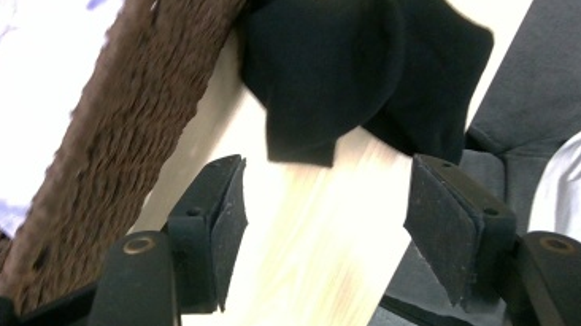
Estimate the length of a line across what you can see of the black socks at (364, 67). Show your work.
Actual span ≈ 15.2 cm
Edges: (242, 67), (484, 67)
Span in the image = 484 − 242 = 242 px
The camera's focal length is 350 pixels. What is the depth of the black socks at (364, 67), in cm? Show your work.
Depth = focal length × actual span ÷ span in the image = 350 × 15.2 ÷ 242 = 22.0 cm
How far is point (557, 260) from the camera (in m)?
0.063
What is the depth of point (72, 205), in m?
0.131
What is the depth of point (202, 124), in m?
0.235
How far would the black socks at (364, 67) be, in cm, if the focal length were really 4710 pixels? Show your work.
Depth = focal length × actual span ÷ span in the image = 4710 × 15.2 ÷ 242 = 295.8 cm
